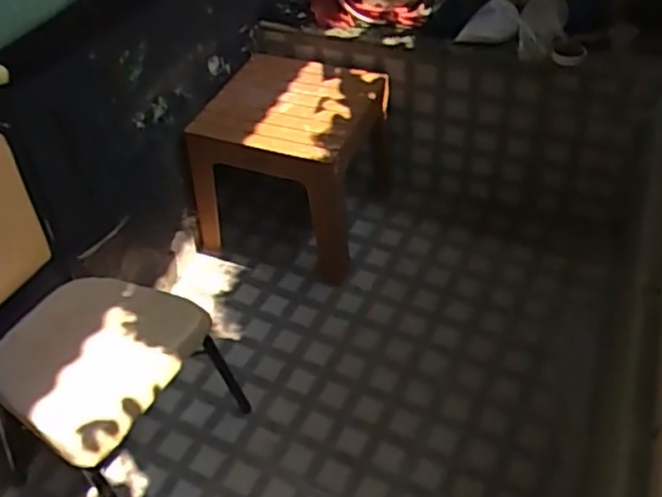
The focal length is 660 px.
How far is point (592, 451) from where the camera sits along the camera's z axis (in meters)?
1.51

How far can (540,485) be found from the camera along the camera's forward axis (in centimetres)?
152.7

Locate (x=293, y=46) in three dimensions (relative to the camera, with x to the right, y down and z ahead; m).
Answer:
(-0.102, -0.551, 1.803)

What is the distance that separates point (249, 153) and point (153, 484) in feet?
2.68

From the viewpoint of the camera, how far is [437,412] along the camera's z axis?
5.265 ft

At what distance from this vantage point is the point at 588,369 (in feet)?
5.23

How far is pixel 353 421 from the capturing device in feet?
5.33

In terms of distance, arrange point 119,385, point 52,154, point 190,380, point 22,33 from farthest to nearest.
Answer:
point 190,380 > point 52,154 > point 22,33 > point 119,385

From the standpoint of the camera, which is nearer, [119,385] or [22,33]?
[119,385]

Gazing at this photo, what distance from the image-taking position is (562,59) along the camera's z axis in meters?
1.72

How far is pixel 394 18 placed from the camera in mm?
1790

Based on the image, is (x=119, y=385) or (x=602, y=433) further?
(x=602, y=433)

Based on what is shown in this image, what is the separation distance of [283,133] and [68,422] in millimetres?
873

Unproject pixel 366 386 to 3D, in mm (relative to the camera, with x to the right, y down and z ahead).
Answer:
(91, 351, 1686)

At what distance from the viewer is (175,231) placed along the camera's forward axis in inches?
70.88

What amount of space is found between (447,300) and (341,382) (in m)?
0.40

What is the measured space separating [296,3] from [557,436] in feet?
4.25

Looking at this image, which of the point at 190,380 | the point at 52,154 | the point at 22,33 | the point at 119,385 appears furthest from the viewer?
the point at 190,380

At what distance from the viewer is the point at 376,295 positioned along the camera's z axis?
1.86 metres

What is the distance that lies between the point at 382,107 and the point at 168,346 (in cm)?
93.2

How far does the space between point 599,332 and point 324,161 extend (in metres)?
0.80

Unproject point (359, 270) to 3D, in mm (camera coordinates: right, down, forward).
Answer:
(81, 64, 1911)
